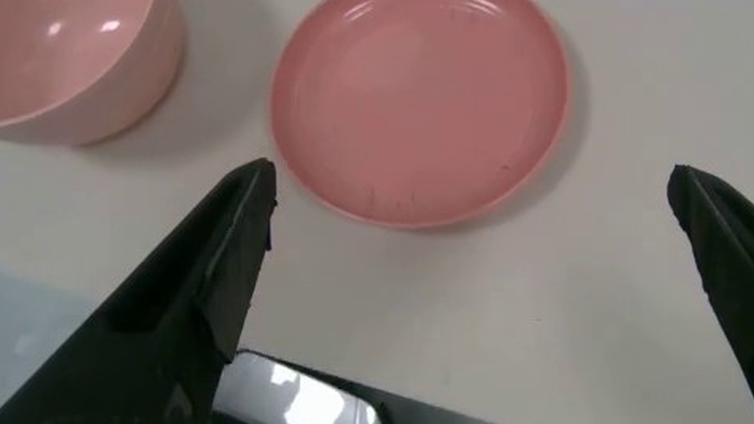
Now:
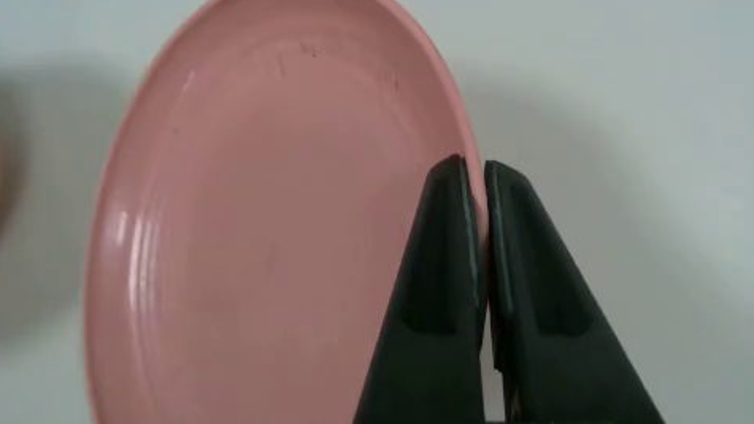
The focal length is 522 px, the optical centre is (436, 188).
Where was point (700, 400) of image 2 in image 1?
[652, 166]
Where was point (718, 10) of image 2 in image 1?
out of view
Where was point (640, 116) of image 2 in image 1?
[619, 2]
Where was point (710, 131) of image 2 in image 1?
[666, 11]
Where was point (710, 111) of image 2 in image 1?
out of view
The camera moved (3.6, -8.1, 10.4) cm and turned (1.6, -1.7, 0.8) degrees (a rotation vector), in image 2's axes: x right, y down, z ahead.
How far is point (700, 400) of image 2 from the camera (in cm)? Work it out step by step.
In image 1: (652, 166)
Lens distortion: small
With the camera's turn undone = (652, 166) rotated by (-1.6, 1.7, -0.8) degrees = (670, 177)
Shift in y = 177 - 400 = -223 px
Pixels from centre = 177 - 188 = -11 px
Depth = (focal length · move down - pixels from centre · move ahead) / shift = (522 · (-8.1) - (-11) · 10.4) / (-223) = (-4228.2 - (-114.4)) / (-223) = -4113.8 / (-223) = 18.4 cm
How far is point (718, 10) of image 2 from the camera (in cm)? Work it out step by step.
In image 1: out of view, so can't triangulate
Depth by eye ≈ 25.3 cm
